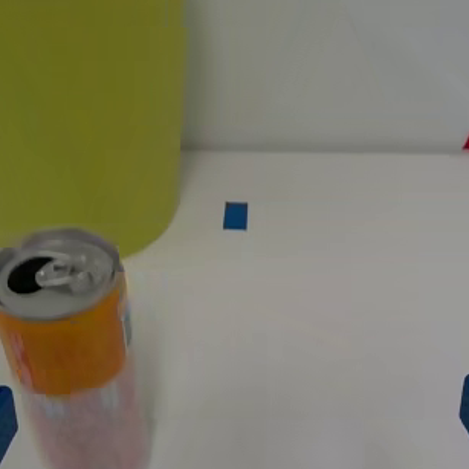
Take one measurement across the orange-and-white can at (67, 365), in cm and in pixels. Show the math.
True size ≈ 4.5 cm
Edge pixels: (19, 382), (130, 345)
Apparent size = √((130 − 19)² + (382 − 345)²) = 117 px
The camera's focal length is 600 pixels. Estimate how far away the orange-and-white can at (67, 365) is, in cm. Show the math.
Distance = focal length × true size ÷ apparent size = 600 × 4.5 ÷ 117 = 23.1 cm
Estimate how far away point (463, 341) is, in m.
0.38
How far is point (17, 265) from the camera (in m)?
0.23
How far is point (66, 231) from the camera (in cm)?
24.9
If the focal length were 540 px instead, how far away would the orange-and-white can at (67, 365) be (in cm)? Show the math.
Distance = focal length × true size ÷ apparent size = 540 × 4.5 ÷ 117 = 20.8 cm
